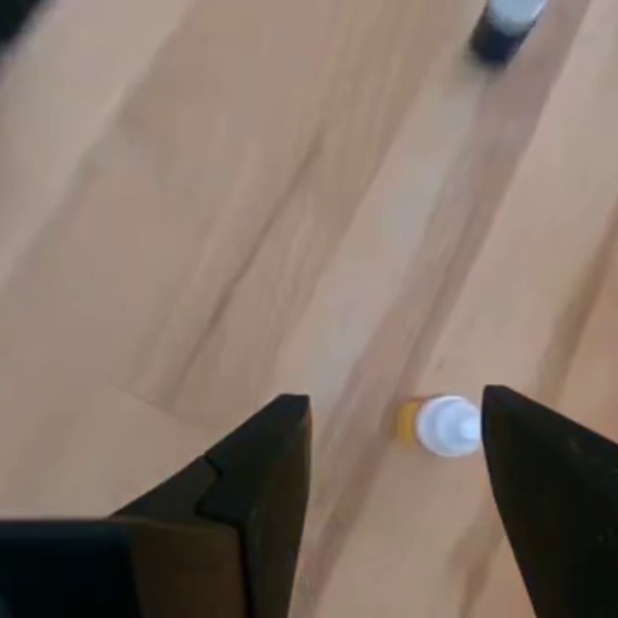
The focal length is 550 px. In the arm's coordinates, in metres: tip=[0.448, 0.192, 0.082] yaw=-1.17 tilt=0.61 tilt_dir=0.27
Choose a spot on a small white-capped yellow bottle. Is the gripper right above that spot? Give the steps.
Small white-capped yellow bottle: pixel (442, 426)
Spot straight below the gripper: (355, 423)
Error right in the image ≈ 0.019 m
Error up in the image ≈ -0.003 m
Image right, in the arm's axes = (cos(yaw), sin(yaw)) = (cos(-1.17), sin(-1.17)) = (0.390, -0.921)
Image up, in the arm's axes = (-sin(yaw), cos(yaw)) = (0.921, 0.390)
Move = error right × image right + error up × image up = 0.019 × (0.390, -0.921) + (-0.003) × (0.921, 0.390) = (0.005, -0.019) m
Target = tip + move = (0.448, 0.192) + (0.005, -0.019) = (0.453, 0.173) m
Length of the move = √(0.005² + (-0.019)²) = 0.01965 m
Lined up (within 0.02 m)? 0.01965 < 0.02, so yes
